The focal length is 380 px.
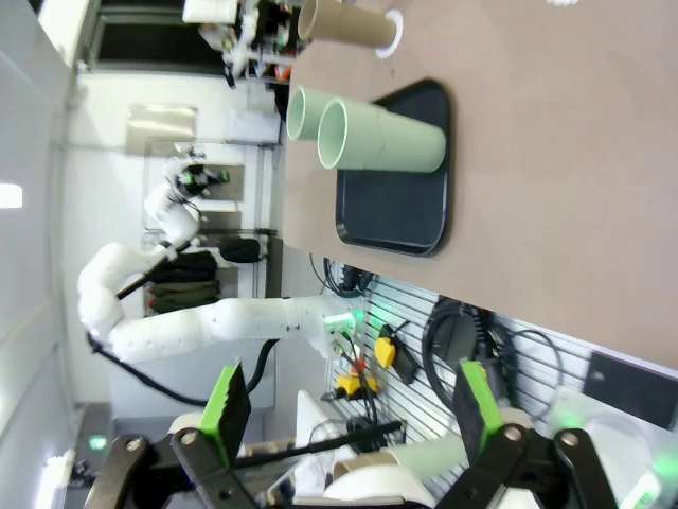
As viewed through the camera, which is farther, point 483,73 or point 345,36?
point 345,36

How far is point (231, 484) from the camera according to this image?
77 millimetres

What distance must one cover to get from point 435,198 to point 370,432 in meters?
0.44

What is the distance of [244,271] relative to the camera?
430.8 cm

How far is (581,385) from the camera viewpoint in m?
0.44

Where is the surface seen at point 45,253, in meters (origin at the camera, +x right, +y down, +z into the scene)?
(-2.908, -0.096, 2.960)

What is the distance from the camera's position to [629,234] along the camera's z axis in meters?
0.27

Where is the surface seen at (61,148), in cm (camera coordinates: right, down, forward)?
(-288.4, -118.8, 307.9)

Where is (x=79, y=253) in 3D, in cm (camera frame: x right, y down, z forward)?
(-279.1, -10.5, 342.7)

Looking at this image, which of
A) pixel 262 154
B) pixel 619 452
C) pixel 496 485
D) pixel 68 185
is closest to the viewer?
pixel 496 485

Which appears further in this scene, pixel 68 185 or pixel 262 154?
pixel 262 154

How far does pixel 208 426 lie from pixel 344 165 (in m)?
0.40

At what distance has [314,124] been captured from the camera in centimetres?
55.9

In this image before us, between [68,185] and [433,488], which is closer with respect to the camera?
[433,488]

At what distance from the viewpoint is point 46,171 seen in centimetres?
281.3

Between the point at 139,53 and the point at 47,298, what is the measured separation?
2.92 m

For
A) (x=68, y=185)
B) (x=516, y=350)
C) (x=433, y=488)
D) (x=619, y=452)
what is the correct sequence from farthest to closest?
(x=68, y=185), (x=433, y=488), (x=516, y=350), (x=619, y=452)

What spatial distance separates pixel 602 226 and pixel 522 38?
23.6 centimetres

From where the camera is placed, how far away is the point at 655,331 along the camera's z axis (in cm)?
24.5

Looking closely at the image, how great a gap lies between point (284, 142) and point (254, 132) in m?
0.36

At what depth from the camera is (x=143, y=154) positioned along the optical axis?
11.841ft

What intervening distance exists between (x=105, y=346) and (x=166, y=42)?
4301 mm

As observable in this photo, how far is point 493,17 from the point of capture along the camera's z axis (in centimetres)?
38.8
